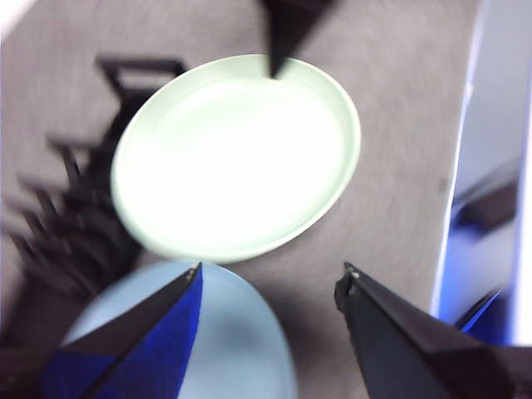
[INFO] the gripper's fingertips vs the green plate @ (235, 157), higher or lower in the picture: lower
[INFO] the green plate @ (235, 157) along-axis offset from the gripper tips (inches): 8.6
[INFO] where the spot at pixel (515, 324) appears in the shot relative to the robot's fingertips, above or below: below
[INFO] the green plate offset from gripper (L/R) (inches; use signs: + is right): -1.3
